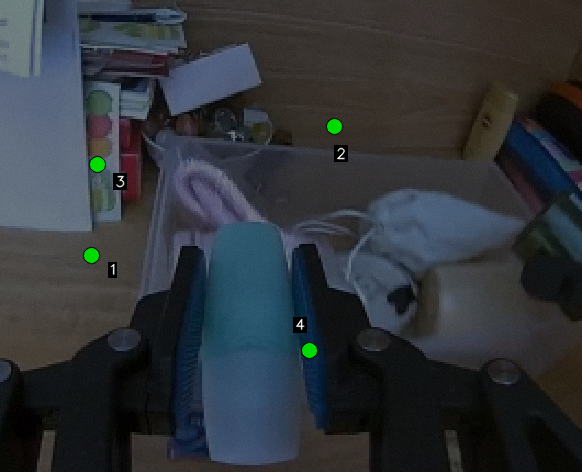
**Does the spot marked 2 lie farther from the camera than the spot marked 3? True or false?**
true

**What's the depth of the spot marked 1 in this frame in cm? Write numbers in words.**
twenty-eight centimetres

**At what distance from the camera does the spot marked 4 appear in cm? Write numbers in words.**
nine centimetres

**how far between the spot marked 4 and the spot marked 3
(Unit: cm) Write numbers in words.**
twenty-three centimetres

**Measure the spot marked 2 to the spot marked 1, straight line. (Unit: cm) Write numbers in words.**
twenty-seven centimetres

